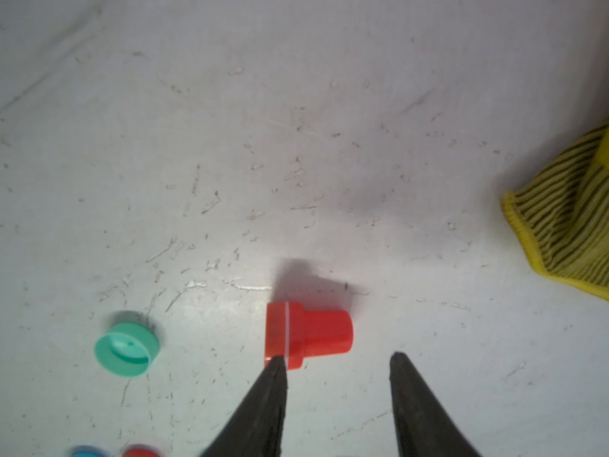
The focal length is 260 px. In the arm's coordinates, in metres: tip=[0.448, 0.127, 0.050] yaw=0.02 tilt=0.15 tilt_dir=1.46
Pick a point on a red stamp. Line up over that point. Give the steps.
Red stamp: pixel (307, 335)
Going straight down, the gripper lands at: (337, 321)
Gap right in the picture ~ -0.013 m
Gap up in the picture ~ -0.002 m
Picture right, in the arm's axes = (cos(yaw), sin(yaw)) = (cos(0.02), sin(0.02)) = (1.000, 0.020)
Picture up, in the arm's axes = (-sin(yaw), cos(yaw)) = (-0.020, 1.000)
Move = gap right * picture right + gap up * picture up = -0.013 * (1.000, 0.020) + (-0.002) * (-0.020, 1.000) = (-0.013, -0.002) m
Goal = tip + move = (0.448, 0.127) + (-0.013, -0.002) = (0.435, 0.125) m
Distance to move = sqrt((-0.013)**2 + (-0.002)**2) = 0.013 m
Lined up before the move (within 0.02 m)? 0.013 < 0.02, so yes
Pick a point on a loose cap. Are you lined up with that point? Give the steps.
Loose cap: pixel (127, 349)
Going straight down, the gripper lands at: (337, 321)
Gap right in the picture ~ -0.107 m
Gap up in the picture ~ -0.022 m
Picture right, in the arm's axes = (cos(yaw), sin(yaw)) = (cos(0.02), sin(0.02)) = (1.000, 0.020)
Picture up, in the arm's axes = (-sin(yaw), cos(yaw)) = (-0.020, 1.000)
Move = gap right * picture right + gap up * picture up = -0.107 * (1.000, 0.020) + (-0.022) * (-0.020, 1.000) = (-0.107, -0.024) m
Goal = tip + move = (0.448, 0.127) + (-0.107, -0.024) = (0.341, 0.103) m
Distance to move = sqrt((-0.107)**2 + (-0.024)**2) = 0.110 m
Lined up (within 0.02 m)? 0.110 >= 0.02, so no
